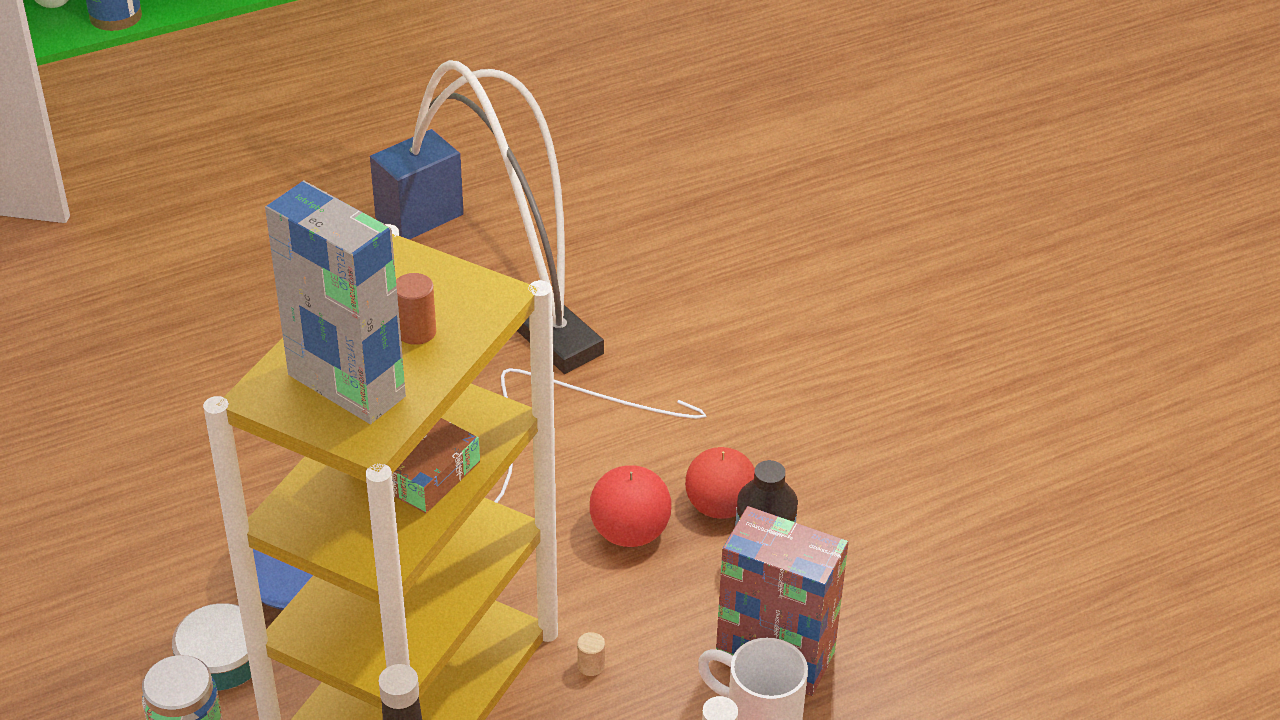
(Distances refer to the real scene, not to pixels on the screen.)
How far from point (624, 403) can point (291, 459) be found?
36.0cm

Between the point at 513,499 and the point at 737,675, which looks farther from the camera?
the point at 513,499

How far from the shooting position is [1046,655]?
2.014 m

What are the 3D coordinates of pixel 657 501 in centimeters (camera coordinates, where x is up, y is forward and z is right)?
(-14.0, 206.7, 1.7)

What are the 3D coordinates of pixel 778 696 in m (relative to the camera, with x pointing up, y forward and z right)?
(-0.302, 1.871, 0.124)

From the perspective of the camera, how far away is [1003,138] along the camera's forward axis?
2.620m

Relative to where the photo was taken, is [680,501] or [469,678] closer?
[469,678]

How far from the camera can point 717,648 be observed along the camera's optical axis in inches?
78.34

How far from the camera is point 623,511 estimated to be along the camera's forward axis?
6.749 ft

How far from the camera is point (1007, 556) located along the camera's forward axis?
210.7 cm

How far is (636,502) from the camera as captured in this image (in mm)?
2058

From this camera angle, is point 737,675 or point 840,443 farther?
point 840,443

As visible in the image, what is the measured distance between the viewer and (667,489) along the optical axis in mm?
2092

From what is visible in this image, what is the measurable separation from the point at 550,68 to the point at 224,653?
3.411 feet

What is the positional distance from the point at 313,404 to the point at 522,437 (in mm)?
237

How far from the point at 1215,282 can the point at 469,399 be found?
40.16 inches

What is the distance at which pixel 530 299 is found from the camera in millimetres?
1710

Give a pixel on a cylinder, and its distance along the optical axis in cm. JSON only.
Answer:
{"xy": [591, 654], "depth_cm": 196.4}
